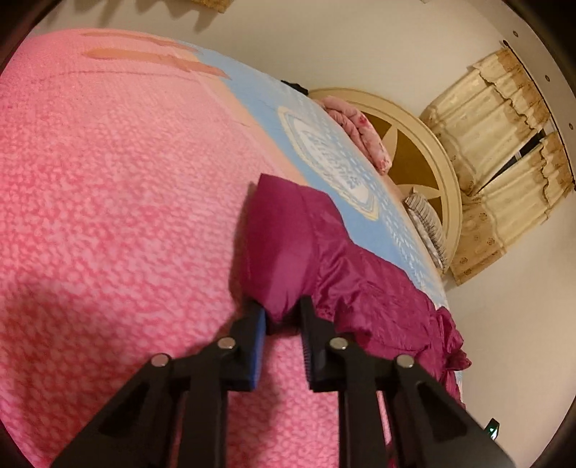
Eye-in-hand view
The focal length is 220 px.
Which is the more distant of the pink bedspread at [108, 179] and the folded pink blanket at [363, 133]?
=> the folded pink blanket
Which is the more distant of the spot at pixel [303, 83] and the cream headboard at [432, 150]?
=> the spot at pixel [303, 83]
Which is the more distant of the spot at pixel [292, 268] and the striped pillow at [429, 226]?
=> the striped pillow at [429, 226]
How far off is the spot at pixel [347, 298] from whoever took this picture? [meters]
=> 0.16 m
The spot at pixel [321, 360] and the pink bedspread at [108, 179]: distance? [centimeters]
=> 13 cm
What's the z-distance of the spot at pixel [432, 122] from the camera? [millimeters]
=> 1217 mm
